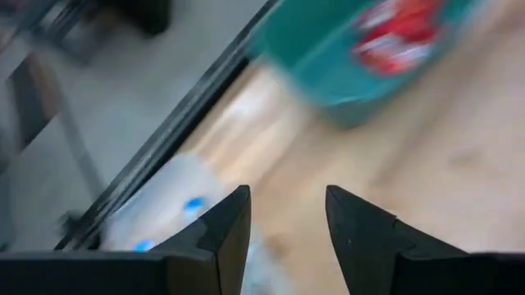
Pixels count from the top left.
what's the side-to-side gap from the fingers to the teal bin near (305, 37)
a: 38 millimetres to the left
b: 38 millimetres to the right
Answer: b: 38 millimetres to the right
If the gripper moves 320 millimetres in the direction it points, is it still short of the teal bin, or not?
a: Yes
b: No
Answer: b: No
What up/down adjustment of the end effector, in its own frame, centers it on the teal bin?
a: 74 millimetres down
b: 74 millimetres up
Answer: b: 74 millimetres up
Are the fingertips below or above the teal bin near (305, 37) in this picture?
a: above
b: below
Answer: b: below
